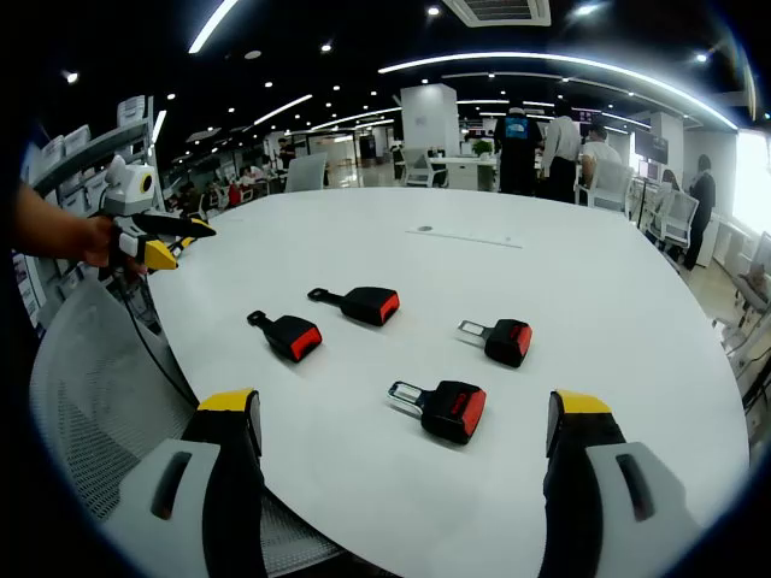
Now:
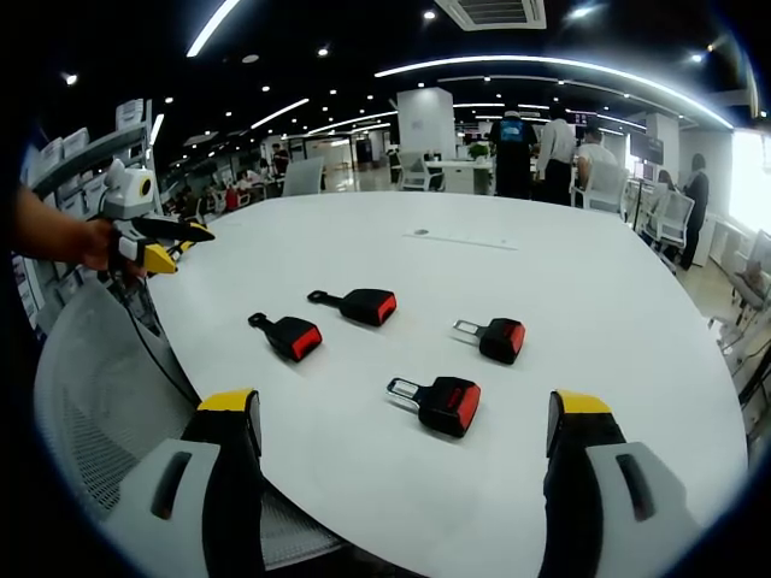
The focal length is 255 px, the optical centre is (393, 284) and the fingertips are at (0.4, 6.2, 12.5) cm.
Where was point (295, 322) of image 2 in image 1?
[294, 321]
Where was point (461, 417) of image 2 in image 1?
[466, 424]
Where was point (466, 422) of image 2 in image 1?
[471, 428]
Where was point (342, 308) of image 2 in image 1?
[343, 307]
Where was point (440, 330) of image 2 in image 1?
[444, 331]
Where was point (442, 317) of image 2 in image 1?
[447, 316]
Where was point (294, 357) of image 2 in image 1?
[293, 357]
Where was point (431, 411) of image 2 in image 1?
[434, 418]
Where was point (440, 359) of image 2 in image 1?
[443, 361]
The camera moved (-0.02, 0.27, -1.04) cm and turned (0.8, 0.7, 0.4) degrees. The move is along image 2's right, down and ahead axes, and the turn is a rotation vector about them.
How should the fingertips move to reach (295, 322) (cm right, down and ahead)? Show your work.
Match in image 1: (294, 321)
Lens distortion: small
Corrected for the turn = (294, 321) rotated by (-0.8, -0.7, -0.4) degrees = (290, 326)
Disparity in x = 290 - 295 = -5 px, too small to triangulate
Depth by eye ~ 32.5 cm
Right of the camera ~ -13.2 cm
Down from the camera ~ 5.1 cm
From the fingertips = (right, down, depth) - fingertips = (-13.2, 5.1, 32.5) - (0.4, 6.2, 12.5) = (-13.6, -1.1, 20.0) cm
Between the fingers? no
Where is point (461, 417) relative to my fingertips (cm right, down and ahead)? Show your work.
Match in image 1: (466, 424)
Lens distortion: too large to triangulate
Depth by eye ~ 18.7 cm
Right of the camera ~ 5.7 cm
Down from the camera ~ 11.1 cm
From the fingertips = (right, down, depth) - fingertips = (5.7, 11.1, 18.7) - (0.4, 6.2, 12.5) = (5.3, 4.9, 6.2) cm
Between the fingers? no
